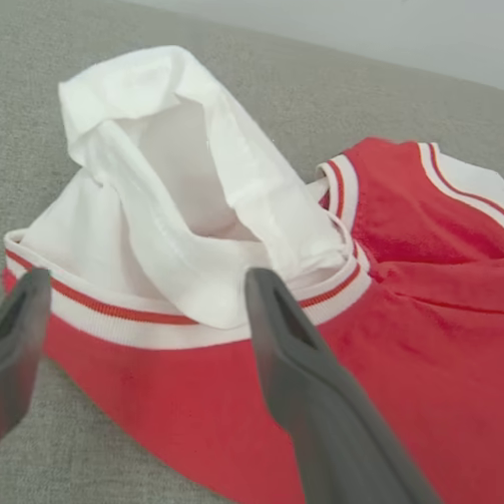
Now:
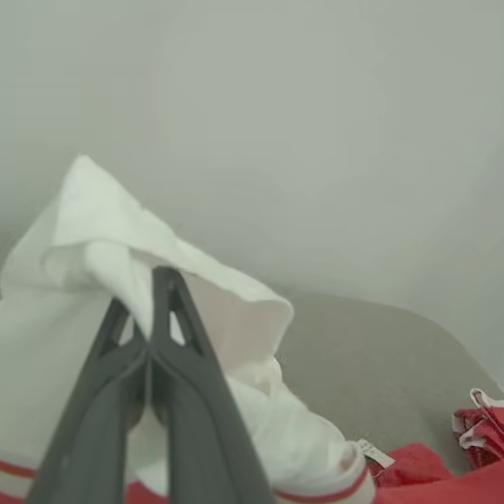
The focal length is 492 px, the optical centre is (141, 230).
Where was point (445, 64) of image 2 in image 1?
out of view
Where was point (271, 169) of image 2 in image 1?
out of view
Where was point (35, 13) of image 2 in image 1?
out of view
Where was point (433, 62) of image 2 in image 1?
out of view
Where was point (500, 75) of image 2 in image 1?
out of view
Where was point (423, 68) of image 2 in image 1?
out of view
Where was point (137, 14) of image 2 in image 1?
out of view
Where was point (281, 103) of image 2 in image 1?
out of view
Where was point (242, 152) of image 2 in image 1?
out of view
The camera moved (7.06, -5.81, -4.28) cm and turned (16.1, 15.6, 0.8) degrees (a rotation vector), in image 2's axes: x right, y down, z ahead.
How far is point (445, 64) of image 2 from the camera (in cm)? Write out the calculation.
Same point in image 1: out of view, so can't triangulate
Depth ≈ 62.2 cm
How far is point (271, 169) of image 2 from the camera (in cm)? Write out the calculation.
Same point in image 1: out of view, so can't triangulate
Depth ≈ 66.1 cm
